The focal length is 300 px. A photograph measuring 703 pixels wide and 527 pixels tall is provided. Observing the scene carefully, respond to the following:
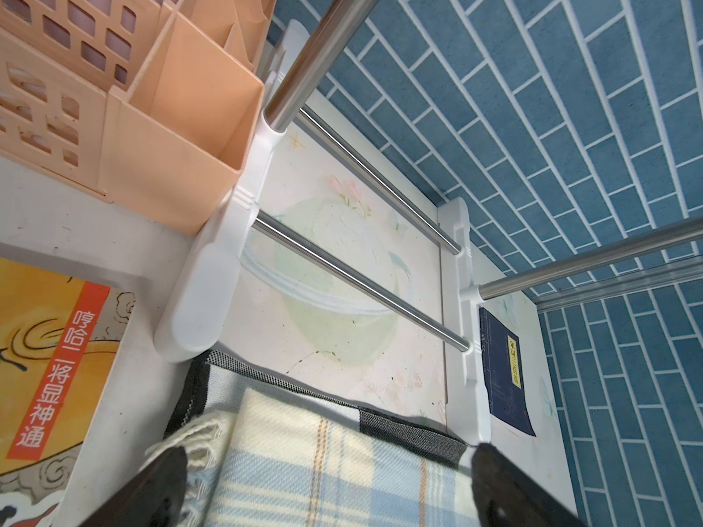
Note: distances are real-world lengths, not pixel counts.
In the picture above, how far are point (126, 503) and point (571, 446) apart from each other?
911 millimetres

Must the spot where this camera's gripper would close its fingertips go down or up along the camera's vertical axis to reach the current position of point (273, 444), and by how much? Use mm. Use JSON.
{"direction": "down", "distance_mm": 68}

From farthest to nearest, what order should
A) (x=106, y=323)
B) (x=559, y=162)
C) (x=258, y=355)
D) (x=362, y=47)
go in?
(x=559, y=162), (x=362, y=47), (x=258, y=355), (x=106, y=323)

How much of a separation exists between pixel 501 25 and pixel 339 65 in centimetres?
20.1

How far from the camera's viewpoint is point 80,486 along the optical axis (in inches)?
5.59

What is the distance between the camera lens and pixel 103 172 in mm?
176

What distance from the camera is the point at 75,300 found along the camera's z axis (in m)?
0.150

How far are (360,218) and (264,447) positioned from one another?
28.3 centimetres

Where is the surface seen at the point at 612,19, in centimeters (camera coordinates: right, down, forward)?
(29.6, -26.0, 38.5)

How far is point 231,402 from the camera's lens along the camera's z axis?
0.213m

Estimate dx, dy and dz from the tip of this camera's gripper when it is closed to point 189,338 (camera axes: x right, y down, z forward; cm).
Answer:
(-9.3, -1.2, 8.1)

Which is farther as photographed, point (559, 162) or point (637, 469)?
point (637, 469)

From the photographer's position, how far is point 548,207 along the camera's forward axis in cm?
62.6

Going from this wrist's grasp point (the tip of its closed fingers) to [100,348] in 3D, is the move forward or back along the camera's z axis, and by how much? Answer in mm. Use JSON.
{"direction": "forward", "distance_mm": 58}

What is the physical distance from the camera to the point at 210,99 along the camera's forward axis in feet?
0.719

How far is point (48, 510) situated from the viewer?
122 mm

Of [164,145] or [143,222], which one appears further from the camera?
[143,222]

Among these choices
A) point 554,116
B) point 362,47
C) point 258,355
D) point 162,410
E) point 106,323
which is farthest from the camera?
point 554,116

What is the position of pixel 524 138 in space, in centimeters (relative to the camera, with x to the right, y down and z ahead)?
(27.4, -18.5, 51.4)

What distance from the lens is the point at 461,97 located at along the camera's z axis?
1.513 feet

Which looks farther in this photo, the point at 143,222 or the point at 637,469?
the point at 637,469

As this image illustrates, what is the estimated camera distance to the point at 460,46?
0.409 meters

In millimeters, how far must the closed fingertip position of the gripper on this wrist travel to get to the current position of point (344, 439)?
176

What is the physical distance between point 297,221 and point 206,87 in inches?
5.55

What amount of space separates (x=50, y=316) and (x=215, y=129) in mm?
167

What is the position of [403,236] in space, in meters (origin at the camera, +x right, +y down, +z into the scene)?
(0.077, -0.036, 0.471)

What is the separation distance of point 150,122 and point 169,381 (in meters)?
0.151
